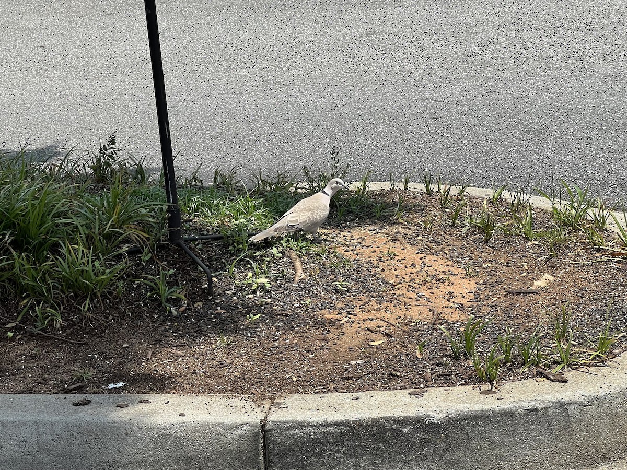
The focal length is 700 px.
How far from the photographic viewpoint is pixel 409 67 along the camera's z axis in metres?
7.25

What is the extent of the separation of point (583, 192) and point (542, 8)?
4299 millimetres

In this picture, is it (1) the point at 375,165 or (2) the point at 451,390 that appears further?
(1) the point at 375,165

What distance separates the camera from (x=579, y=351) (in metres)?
2.95

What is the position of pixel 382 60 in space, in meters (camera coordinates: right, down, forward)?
(0.74, -1.86, 7.41)

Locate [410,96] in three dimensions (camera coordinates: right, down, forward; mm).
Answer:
(931, -1327, 6676)

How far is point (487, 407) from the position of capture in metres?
2.58

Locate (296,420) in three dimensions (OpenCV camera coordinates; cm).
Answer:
(-6, 68, 253)

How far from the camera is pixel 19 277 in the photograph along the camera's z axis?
3326 mm

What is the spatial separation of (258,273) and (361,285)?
548 mm

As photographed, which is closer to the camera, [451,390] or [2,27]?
[451,390]

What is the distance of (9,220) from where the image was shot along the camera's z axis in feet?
11.5

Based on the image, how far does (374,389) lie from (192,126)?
4048 mm

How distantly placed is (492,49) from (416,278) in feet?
15.0

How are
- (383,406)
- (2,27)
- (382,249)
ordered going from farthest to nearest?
(2,27)
(382,249)
(383,406)

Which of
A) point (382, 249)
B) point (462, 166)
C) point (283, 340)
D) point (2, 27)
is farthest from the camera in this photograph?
point (2, 27)

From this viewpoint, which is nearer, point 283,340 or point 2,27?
point 283,340

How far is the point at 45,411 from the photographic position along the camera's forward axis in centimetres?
261

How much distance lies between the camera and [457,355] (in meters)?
2.97

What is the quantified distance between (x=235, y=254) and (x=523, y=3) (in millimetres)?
6259

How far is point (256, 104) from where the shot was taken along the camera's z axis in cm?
665

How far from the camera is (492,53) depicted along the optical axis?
7.42 meters

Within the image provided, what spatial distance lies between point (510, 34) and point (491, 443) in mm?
6200
